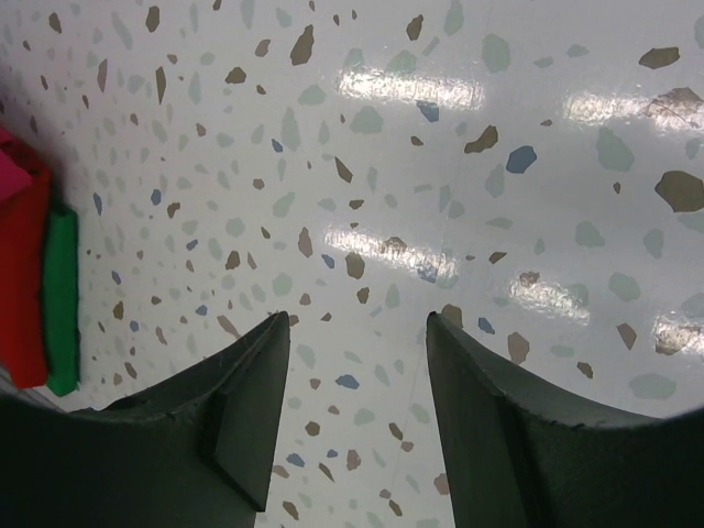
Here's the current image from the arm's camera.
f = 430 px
Question: Point (262,237) is further than point (491,209) by how much? Answer in centimetres. Reply in plain English.
Answer: Point (262,237) is farther by 8.5 centimeters.

Question: If I drew a straight line from point (296,144) to point (641,367), how long would it be? Answer in centimetres. Reply in plain English.
Answer: roughly 23.6 centimeters

Question: How far off is point (491,209) from point (296,179)? Answer in centimetres. Reply in plain English.
Answer: Looks like 13.0 centimeters.

